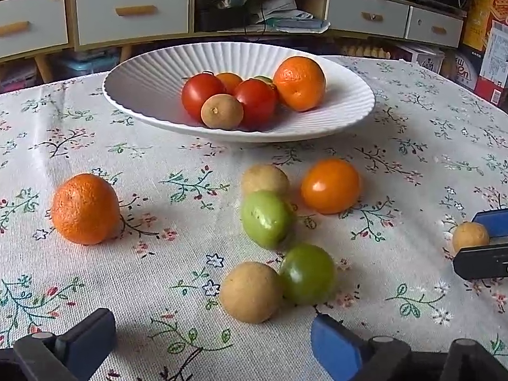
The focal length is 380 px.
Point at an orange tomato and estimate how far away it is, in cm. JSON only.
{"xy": [332, 184], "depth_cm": 20.4}
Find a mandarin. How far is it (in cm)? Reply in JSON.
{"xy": [85, 211], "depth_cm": 17.6}
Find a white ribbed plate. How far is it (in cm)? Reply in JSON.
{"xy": [143, 87], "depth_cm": 28.9}
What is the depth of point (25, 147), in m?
0.269
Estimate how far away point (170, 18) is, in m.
1.059
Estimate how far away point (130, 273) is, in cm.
17.9
